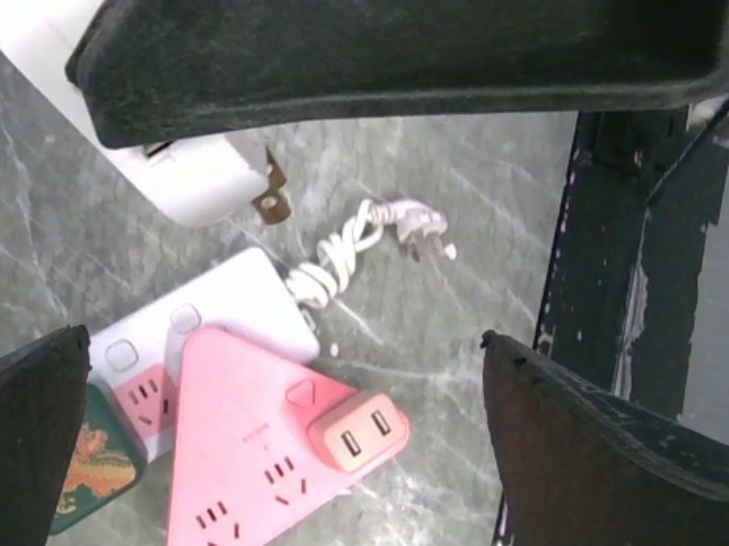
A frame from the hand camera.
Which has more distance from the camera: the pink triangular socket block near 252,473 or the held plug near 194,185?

It would be the pink triangular socket block.

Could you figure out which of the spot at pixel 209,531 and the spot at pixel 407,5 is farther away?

That's the spot at pixel 209,531.

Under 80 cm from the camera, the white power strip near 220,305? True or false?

true

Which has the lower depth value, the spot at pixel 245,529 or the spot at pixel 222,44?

The spot at pixel 222,44 sits closer.

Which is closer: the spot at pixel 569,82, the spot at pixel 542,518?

The spot at pixel 569,82.

